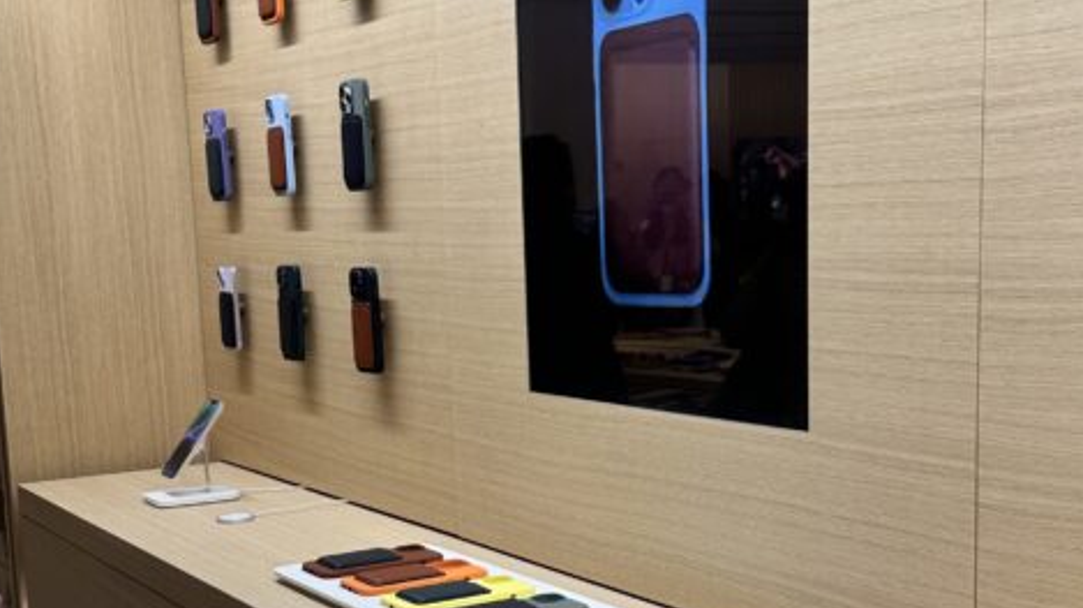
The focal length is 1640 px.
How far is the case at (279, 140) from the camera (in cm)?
254.6
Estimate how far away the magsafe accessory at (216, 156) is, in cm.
278.6
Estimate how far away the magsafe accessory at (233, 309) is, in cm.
283.2
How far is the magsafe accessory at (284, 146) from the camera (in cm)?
254.6
